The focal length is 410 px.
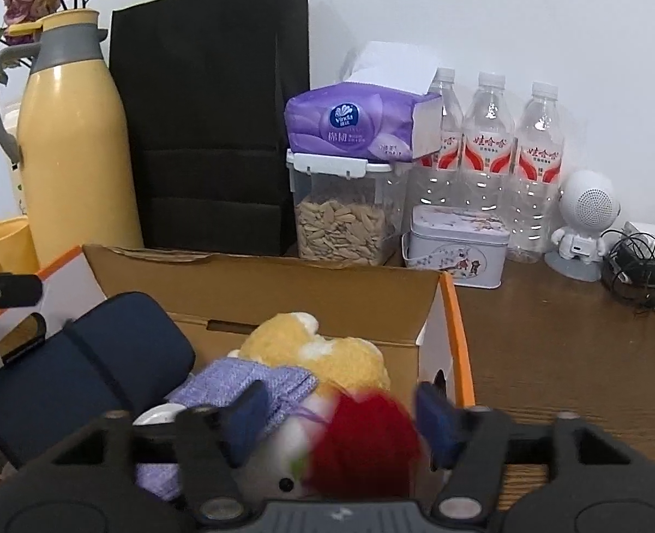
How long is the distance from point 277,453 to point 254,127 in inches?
13.70

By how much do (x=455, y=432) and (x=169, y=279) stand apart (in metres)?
0.300

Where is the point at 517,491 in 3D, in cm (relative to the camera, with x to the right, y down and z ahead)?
(10.2, 12.0, 17.7)

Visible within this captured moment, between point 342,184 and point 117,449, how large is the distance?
358 millimetres

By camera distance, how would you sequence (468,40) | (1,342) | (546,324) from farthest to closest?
(468,40)
(546,324)
(1,342)

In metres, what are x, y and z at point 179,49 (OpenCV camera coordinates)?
(-0.177, -0.259, 0.410)

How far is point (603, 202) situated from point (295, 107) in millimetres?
370

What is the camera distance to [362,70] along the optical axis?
1.341 feet

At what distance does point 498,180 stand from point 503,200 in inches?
1.05

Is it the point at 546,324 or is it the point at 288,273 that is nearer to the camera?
the point at 288,273

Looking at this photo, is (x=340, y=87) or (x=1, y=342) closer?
(x=1, y=342)

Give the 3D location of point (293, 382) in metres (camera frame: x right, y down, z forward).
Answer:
(-0.018, 0.058, 0.198)

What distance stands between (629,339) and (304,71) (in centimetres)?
47.7

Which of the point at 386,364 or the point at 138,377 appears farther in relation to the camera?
the point at 386,364

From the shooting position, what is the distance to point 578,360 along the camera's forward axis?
0.299m

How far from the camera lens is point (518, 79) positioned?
0.427 meters

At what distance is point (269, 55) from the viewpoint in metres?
0.380

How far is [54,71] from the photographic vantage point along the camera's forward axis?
316 millimetres

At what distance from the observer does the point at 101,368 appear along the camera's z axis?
0.641 feet

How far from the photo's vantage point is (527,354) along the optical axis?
0.311m

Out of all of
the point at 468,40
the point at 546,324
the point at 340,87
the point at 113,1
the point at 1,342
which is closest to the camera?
the point at 1,342

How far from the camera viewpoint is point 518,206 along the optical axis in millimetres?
449

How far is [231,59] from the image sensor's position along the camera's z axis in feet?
1.297
